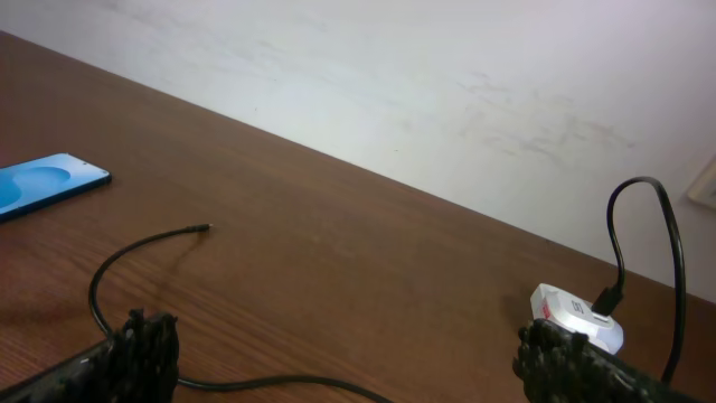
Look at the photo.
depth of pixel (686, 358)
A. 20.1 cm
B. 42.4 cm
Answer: B.
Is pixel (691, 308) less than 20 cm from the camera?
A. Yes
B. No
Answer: B.
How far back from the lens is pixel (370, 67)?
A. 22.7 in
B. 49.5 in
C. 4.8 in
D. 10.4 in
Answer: A.
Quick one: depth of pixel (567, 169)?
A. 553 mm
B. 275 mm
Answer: A.
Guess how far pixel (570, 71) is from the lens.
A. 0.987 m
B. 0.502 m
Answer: B.
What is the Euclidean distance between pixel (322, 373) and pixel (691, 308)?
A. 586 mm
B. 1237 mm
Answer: A.
